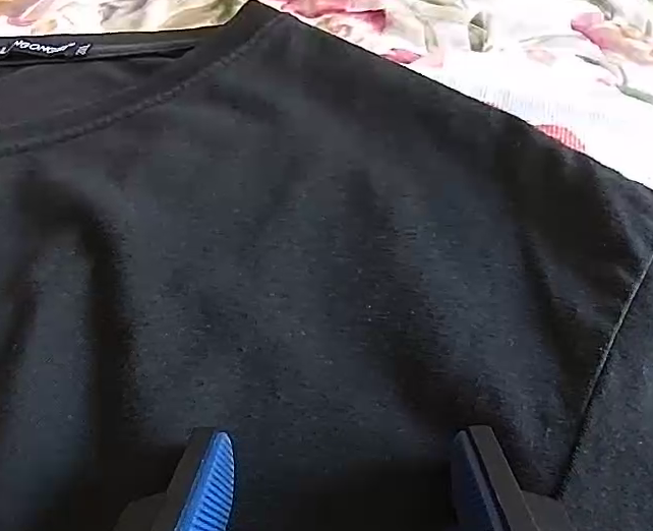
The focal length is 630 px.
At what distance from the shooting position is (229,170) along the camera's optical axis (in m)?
0.179

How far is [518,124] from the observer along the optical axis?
0.185 metres

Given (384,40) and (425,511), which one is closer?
(425,511)

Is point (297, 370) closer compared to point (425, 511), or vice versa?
point (425, 511)

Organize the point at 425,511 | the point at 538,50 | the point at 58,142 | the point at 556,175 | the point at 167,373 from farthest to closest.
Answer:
the point at 538,50 → the point at 58,142 → the point at 556,175 → the point at 167,373 → the point at 425,511

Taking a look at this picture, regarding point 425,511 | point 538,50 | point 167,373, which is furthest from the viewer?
point 538,50

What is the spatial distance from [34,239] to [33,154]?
0.154 ft

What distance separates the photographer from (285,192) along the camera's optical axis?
0.173 meters

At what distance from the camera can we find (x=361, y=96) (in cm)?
20.0

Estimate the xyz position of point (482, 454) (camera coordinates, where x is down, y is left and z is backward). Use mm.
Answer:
(32, -26, -101)

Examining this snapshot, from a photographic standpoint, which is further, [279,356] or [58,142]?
[58,142]

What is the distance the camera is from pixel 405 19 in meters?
0.785

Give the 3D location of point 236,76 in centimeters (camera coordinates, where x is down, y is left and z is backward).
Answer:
(-6.6, 3.1, -21.0)

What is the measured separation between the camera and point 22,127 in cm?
20.5

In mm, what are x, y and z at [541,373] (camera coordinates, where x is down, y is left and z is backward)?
(23, -47, -131)

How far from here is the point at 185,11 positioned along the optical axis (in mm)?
813

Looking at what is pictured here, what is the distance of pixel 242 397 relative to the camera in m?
0.131

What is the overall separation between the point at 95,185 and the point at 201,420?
0.085m

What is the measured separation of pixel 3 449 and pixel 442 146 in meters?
0.143

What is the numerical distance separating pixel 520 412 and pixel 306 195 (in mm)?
83

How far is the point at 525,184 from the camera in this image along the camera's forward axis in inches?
6.63

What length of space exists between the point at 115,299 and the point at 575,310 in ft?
0.359

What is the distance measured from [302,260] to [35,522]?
3.46 inches
